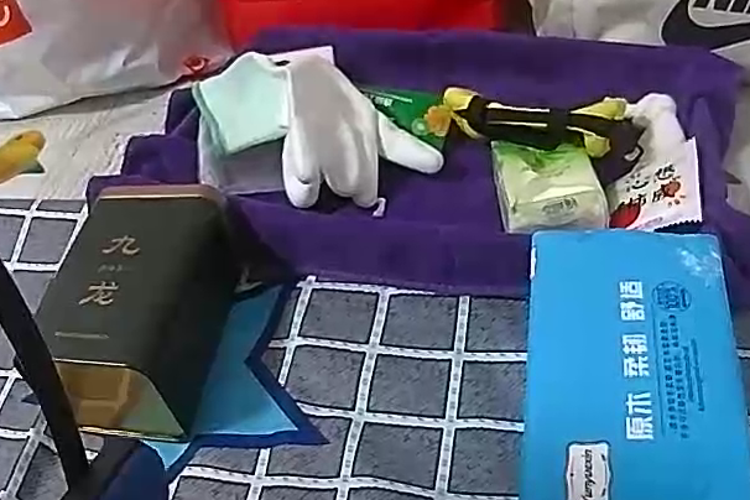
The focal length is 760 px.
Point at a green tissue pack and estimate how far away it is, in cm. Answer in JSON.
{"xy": [546, 186], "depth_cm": 41.4}
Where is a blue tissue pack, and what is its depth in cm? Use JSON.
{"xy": [639, 402], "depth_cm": 27.6}
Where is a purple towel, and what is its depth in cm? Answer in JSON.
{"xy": [478, 241], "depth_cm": 37.8}
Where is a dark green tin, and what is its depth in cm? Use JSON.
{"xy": [137, 316], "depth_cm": 31.7}
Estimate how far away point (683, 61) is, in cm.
50.4
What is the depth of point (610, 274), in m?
0.326
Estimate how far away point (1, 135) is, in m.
0.543
